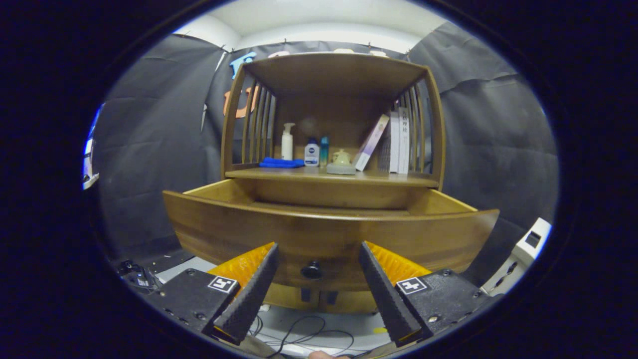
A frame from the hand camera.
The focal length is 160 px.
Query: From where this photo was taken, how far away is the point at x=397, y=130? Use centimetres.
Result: 47.8 centimetres
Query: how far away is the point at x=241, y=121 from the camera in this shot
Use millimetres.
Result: 944 millimetres
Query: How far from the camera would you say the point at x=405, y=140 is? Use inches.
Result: 18.8 inches
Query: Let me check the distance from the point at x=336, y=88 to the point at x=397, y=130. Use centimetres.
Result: 30.2 centimetres
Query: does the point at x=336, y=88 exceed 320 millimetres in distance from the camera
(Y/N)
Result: Y
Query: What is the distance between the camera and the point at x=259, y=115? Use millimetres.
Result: 539 millimetres
